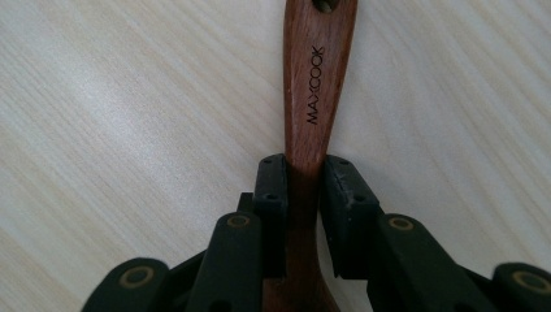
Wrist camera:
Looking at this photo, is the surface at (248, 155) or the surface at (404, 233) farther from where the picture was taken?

The surface at (248, 155).

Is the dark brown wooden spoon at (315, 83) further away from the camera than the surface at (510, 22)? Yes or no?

No.

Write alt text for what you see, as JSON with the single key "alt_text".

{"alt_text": "Black gripper jaws on either side of a brown wooden utensil handle printed with MAXCOOK, above a pale wood-grain surface."}

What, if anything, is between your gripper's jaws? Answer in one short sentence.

A reddish-brown wooden handle marked "MAXCOOK" is between my jaws.

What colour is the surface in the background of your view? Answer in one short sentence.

The surface is a pale cream or beige with a wood-grain pattern.

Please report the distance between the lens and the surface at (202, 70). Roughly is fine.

About 4 inches.

